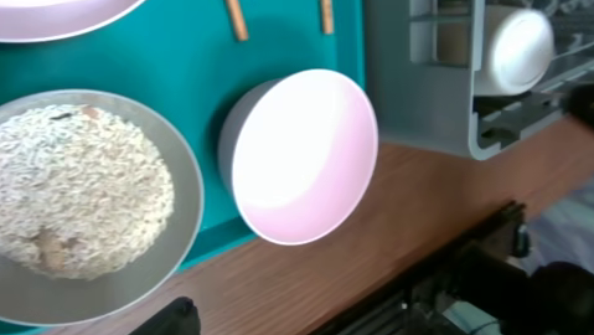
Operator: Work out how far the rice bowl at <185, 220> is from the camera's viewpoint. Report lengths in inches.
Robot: 9.4 inches
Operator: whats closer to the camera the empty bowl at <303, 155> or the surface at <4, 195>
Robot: the surface at <4, 195>
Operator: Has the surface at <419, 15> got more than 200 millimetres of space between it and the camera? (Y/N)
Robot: Y
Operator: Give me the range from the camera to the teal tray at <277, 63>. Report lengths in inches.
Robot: 11.3 inches
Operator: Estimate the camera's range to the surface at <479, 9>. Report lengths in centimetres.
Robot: 24.5 centimetres
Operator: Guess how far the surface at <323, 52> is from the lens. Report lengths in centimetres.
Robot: 30.7 centimetres
